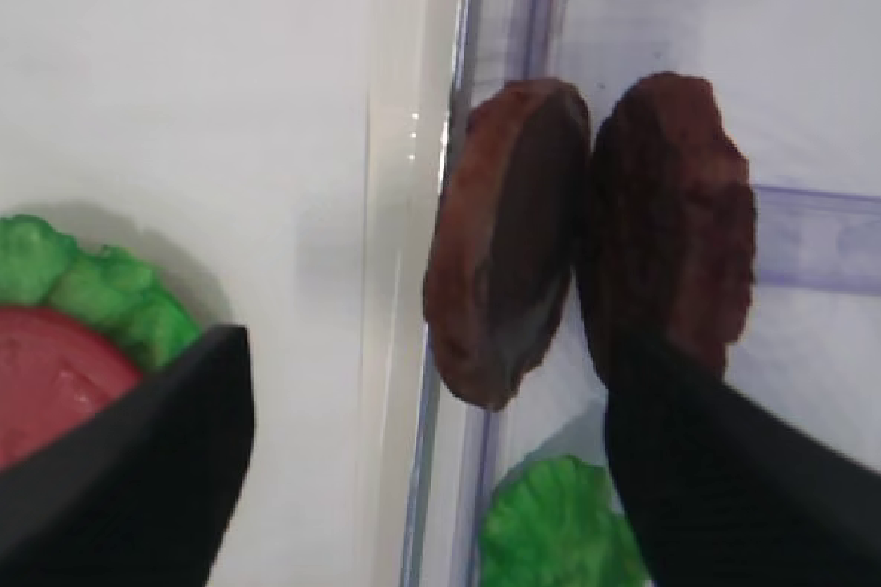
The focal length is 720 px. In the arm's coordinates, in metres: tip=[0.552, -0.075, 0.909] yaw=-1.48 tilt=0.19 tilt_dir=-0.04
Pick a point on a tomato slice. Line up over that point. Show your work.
Tomato slice: pixel (33, 372)
Spot straight below the gripper: (423, 299)
Error right in the image ≈ -0.112 m
Error up in the image ≈ -0.036 m
Image right, in the arm's axes = (cos(yaw), sin(yaw)) = (cos(-1.48), sin(-1.48)) = (0.091, -0.996)
Image up, in the arm's axes = (-sin(yaw), cos(yaw)) = (0.996, 0.091)
Move = error right × image right + error up × image up = -0.112 × (0.091, -0.996) + (-0.036) × (0.996, 0.091) = (-0.046, 0.108) m
Goal = tip + move = (0.552, -0.075) + (-0.046, 0.108) = (0.506, 0.033) m
Length of the move = √((-0.046)² + 0.108²) = 0.117 m
Lined up before moving (within 0.02 m)? 0.117 ≥ 0.02, so no
